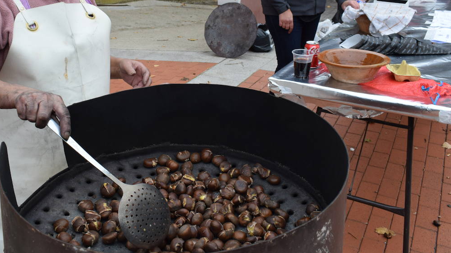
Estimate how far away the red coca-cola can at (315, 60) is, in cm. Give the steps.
Opposite edges: (310, 40), (316, 67)
True span ≈ 16.1 cm
Span in pixels = √((316 − 310)² + (67 − 40)²) = 28 px
Focal length ≈ 450 px
Depth = focal length × true span ÷ span in pixels = 450 × 16.1 ÷ 28 = 258.8 cm
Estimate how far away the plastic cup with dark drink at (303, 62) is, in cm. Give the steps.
Opposite edges: (303, 48), (303, 79)
True span ≈ 16.8 cm
Span in pixels = 79 − 48 = 31 px
Depth = focal length × true span ÷ span in pixels = 450 × 16.8 ÷ 31 = 243.9 cm
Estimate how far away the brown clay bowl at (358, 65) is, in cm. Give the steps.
Opposite edges: (317, 57), (389, 62)
True span ≈ 39.4 cm
Span in pixels = √((389 − 317)² + (62 − 57)²) = 72 px
Depth = focal length × true span ÷ span in pixels = 450 × 39.4 ÷ 72 = 246.2 cm
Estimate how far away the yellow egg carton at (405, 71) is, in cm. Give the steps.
Opposite edges: (389, 71), (419, 70)
True span ≈ 15.8 cm
Span in pixels = √((419 − 389)² + (71 − 70)²) = 30 px
Depth = focal length × true span ÷ span in pixels = 450 × 15.8 ÷ 30 = 237.0 cm
